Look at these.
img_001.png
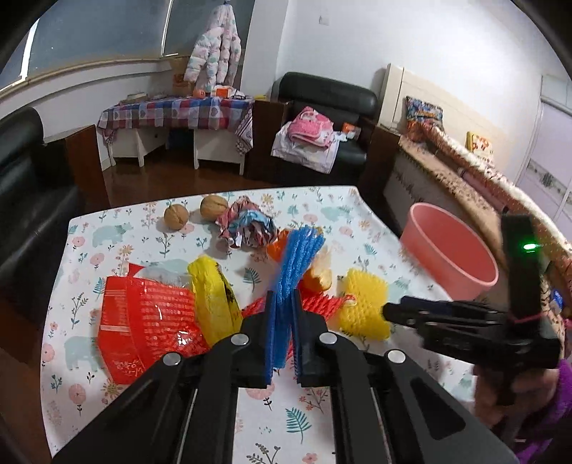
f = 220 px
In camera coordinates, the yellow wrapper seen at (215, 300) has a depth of 17.6 cm.
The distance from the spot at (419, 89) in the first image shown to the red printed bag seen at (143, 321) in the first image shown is 217.7 cm.
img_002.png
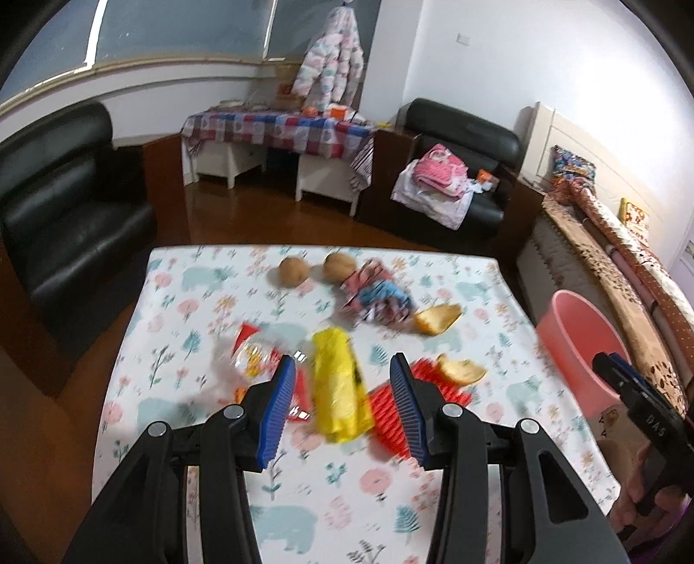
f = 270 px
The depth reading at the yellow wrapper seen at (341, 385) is 19.3 cm.
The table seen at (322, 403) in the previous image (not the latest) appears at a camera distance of 14.4 cm.
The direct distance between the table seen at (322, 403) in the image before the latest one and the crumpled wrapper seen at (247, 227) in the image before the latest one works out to 19.4 cm.
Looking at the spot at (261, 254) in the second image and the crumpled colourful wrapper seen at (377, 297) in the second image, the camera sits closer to the crumpled colourful wrapper seen at (377, 297) in the second image.
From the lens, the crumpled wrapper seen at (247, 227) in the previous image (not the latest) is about 24.3 cm away.
